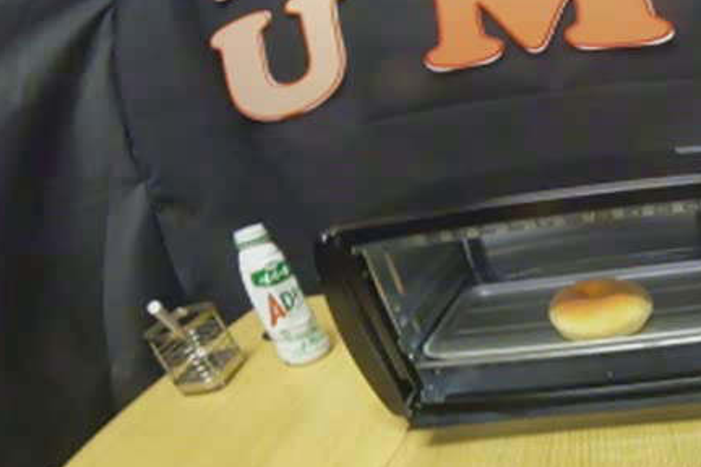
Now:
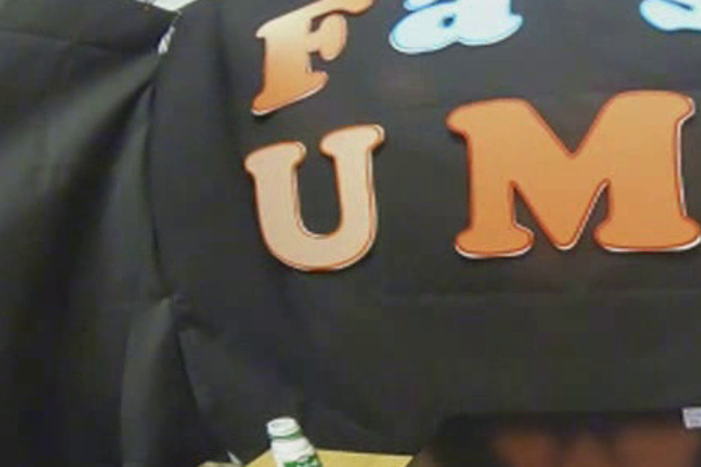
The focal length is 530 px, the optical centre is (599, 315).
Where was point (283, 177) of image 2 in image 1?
[249, 43]
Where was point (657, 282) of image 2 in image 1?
[634, 77]
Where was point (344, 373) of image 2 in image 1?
[324, 213]
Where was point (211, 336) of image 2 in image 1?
[190, 213]
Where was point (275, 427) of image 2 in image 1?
[240, 232]
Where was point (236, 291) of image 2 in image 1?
[210, 162]
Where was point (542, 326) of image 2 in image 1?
[522, 124]
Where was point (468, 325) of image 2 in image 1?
[445, 135]
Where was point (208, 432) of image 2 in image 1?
hidden
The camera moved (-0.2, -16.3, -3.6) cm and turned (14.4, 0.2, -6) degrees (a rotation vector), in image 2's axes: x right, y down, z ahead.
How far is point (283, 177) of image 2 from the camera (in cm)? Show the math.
Same point in image 1: (249, 43)
Lens distortion: too large to triangulate
Depth ≈ 79.6 cm
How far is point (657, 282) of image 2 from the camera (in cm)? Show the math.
Same point in image 1: (634, 77)
Lens distortion: too large to triangulate
Depth ≈ 80.2 cm
